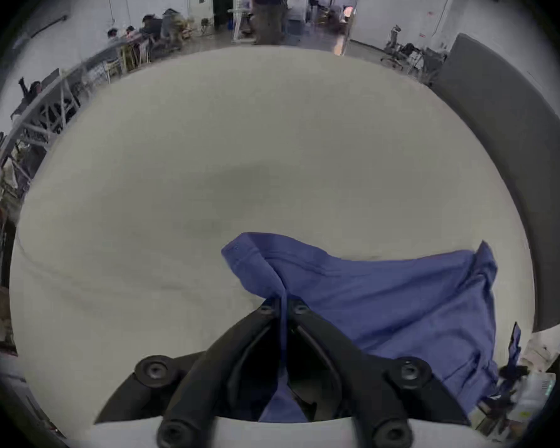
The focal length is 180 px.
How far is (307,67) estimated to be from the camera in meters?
0.402

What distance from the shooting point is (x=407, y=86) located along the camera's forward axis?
0.468 m

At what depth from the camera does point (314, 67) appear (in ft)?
1.332

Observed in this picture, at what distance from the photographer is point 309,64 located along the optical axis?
16.12 inches

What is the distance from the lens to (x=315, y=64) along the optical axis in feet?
1.351
